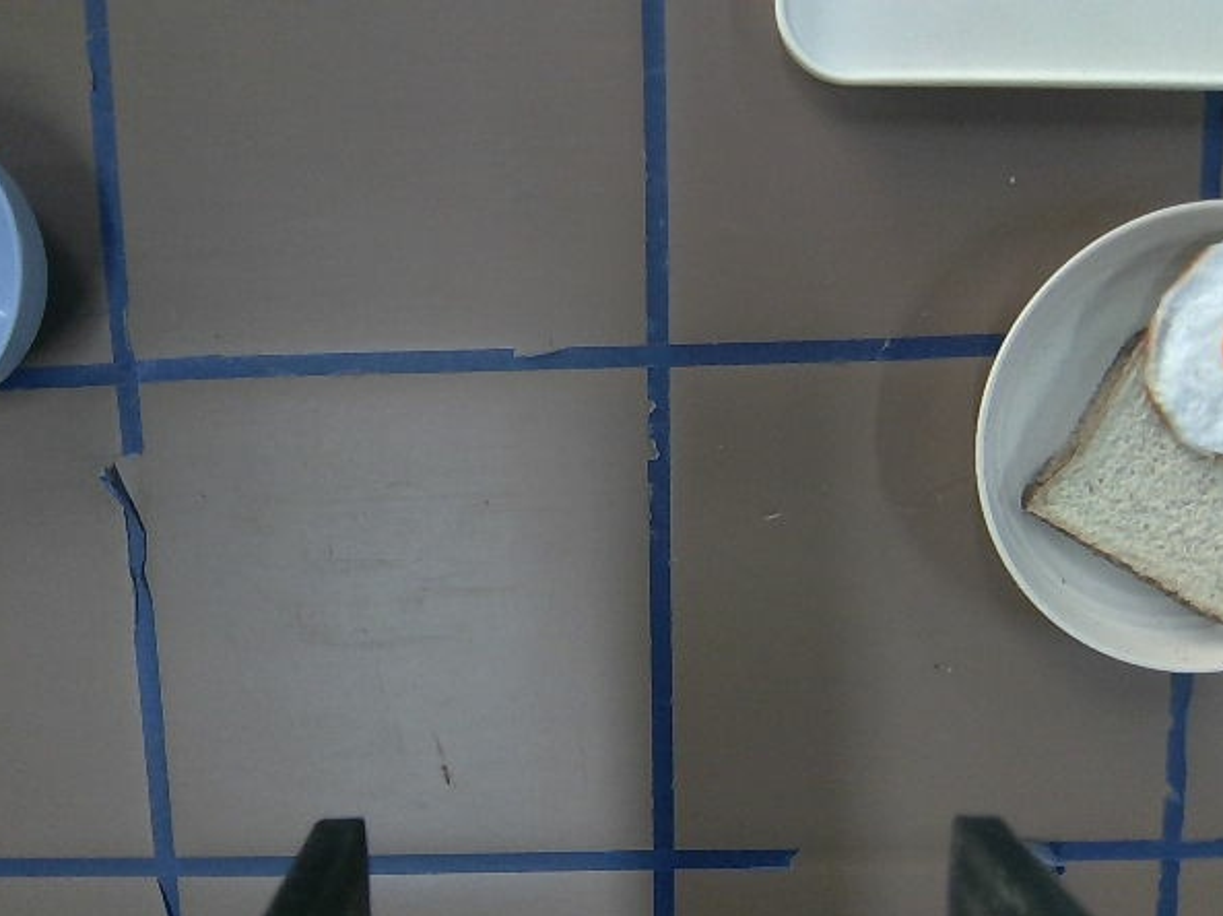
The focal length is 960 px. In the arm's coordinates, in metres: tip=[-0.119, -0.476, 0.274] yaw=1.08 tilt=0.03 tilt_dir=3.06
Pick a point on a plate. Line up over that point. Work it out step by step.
Plate: pixel (1059, 349)
Where the gripper would land: (616, 573)
Gap right in the picture ≈ 0.192 m
Gap up in the picture ≈ 0.096 m
Picture right, in the arm's axes = (cos(yaw), sin(yaw)) = (cos(1.08), sin(1.08)) = (0.471, 0.882)
Picture up, in the arm's axes = (-sin(yaw), cos(yaw)) = (-0.882, 0.471)
Move = gap right × picture right + gap up × picture up = 0.192 × (0.471, 0.882) + 0.096 × (-0.882, 0.471) = (0.006, 0.215) m
Target = tip + move = (-0.119, -0.476) + (0.006, 0.215) = (-0.113, -0.261) m
Length of the move = √(0.006² + 0.215²) = 0.215 m
Lined up already (within 0.02 m)? 0.215 ≥ 0.02, so no
